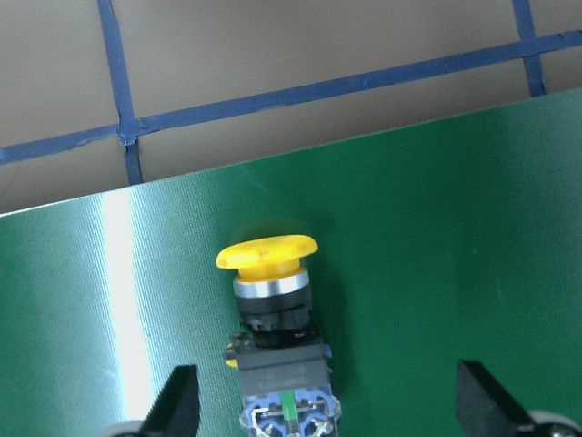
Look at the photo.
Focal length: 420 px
- How far back from the lens is point x=361, y=218?
- 183 millimetres
- Check whether point x=213, y=131 lies at a greater depth than point x=180, y=405. (yes/no)
- yes
- Point x=501, y=55 or point x=352, y=275: which one is nearer the camera?
- point x=352, y=275
